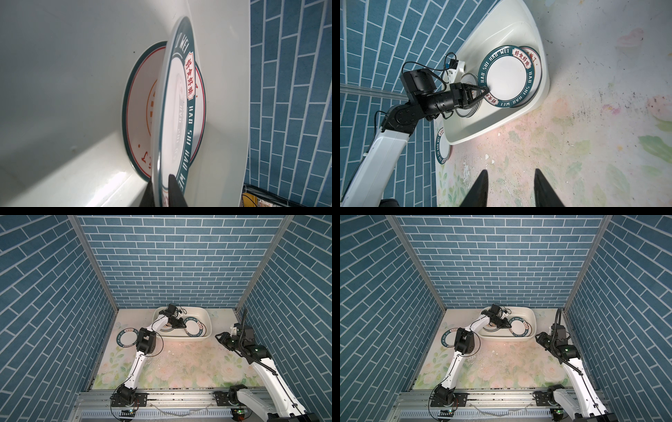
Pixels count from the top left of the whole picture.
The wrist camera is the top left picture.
Find the gripper displacement, left-right and up-down in the camera view, that aligns it with the orange-centred plate at x=141, y=107.
Left 2.1 centimeters, up 3.2 centimeters.
What is the depth value of the orange-centred plate at x=141, y=107?
13.6 centimeters.
